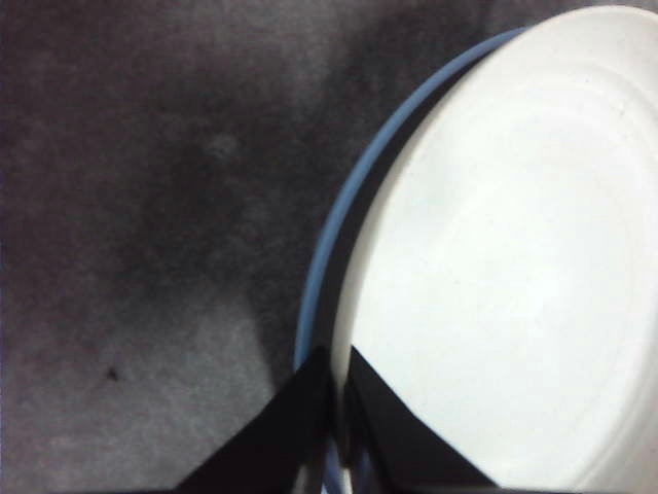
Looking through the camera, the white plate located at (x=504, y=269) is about 6.1 in away.
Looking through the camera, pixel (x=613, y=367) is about 8.0 in away.
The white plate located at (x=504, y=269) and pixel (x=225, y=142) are 3.8 in apart.
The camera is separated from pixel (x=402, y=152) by 3.5 in.
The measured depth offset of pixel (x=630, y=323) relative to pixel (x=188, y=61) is 3.2 in.
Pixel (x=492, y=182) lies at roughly 5.5 in from the camera.
